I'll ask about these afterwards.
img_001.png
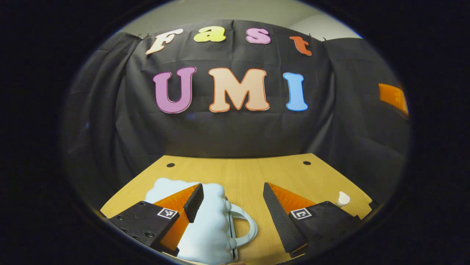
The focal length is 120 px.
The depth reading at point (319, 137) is 26.8 inches.
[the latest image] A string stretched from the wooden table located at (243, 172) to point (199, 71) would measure 25.8 inches.
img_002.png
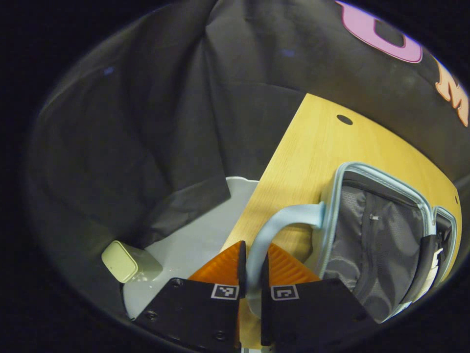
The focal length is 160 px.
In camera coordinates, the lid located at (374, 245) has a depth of 4.8 inches.
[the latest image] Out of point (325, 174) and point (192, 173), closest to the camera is point (325, 174).
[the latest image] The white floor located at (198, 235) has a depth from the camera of 30.1 inches.
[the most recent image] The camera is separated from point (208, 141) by 25.3 inches.
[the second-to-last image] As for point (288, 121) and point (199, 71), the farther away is point (288, 121).
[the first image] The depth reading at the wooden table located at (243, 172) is 21.7 inches.
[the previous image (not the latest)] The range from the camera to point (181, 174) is 20.3 inches.
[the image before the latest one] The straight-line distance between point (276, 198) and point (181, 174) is 21.3 inches.
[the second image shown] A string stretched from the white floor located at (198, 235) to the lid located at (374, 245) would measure 31.0 inches.
